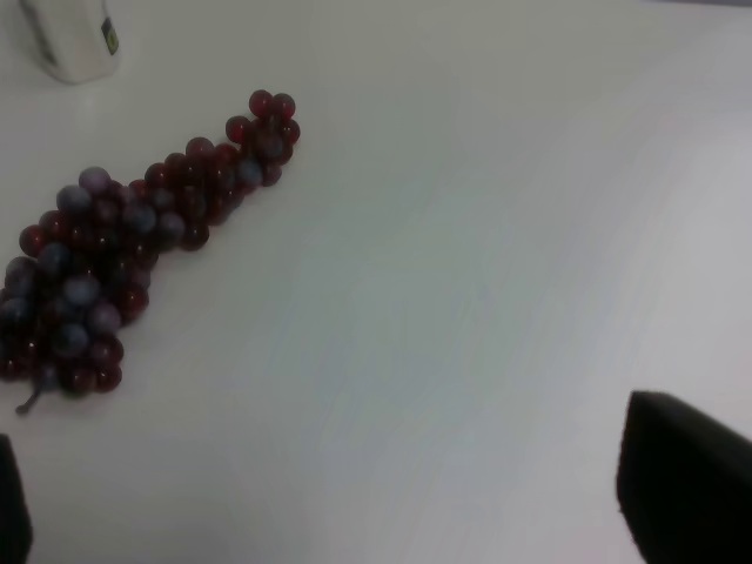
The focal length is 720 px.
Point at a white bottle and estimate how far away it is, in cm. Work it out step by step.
Pixel: (71, 35)
Endpoints: (37, 46), (113, 22)
Apparent size = sqrt((113 - 37)**2 + (46 - 22)**2) = 80 px
Physical size ~ 5.6 cm
Distance = focal length * physical size / apparent size = 720 * 5.6 / 80 = 50.4 cm
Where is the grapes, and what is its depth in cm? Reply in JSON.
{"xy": [131, 247], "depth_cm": 40.7}
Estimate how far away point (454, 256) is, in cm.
45.2
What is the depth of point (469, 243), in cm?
45.8
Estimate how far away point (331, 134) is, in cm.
51.5
